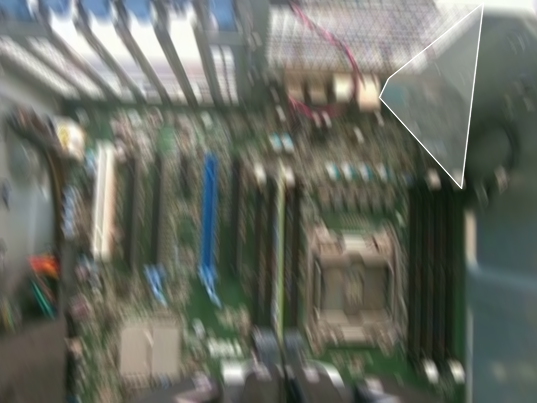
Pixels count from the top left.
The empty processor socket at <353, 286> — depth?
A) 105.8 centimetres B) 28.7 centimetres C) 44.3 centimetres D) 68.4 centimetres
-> B) 28.7 centimetres
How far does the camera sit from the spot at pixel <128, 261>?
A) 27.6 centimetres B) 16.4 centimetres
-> A) 27.6 centimetres
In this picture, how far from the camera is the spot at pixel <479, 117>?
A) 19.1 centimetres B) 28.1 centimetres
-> B) 28.1 centimetres
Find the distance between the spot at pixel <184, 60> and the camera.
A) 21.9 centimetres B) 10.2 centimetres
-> A) 21.9 centimetres
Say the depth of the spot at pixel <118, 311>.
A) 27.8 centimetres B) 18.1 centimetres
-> A) 27.8 centimetres
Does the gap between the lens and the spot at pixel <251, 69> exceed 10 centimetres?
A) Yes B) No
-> A) Yes
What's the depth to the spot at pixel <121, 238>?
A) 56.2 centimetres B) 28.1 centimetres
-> B) 28.1 centimetres
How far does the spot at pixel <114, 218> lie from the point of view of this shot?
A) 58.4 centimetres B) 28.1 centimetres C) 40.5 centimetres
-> B) 28.1 centimetres
